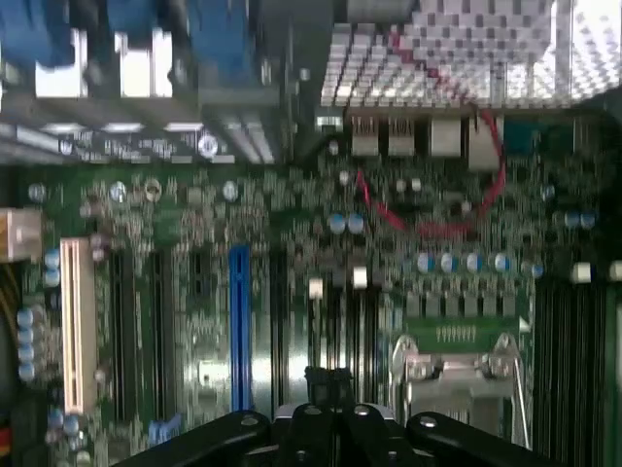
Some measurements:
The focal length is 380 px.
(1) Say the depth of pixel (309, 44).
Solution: 4.0 in.
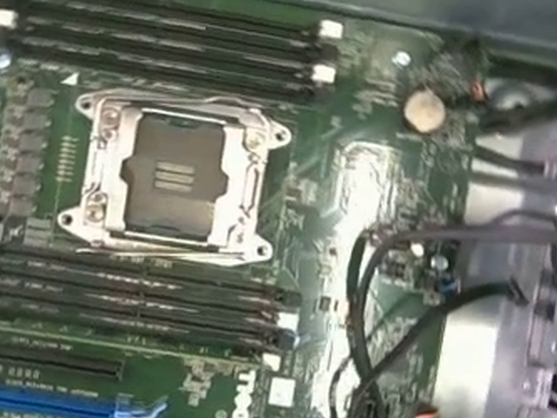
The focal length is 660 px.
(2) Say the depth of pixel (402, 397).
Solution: 13.1 in.
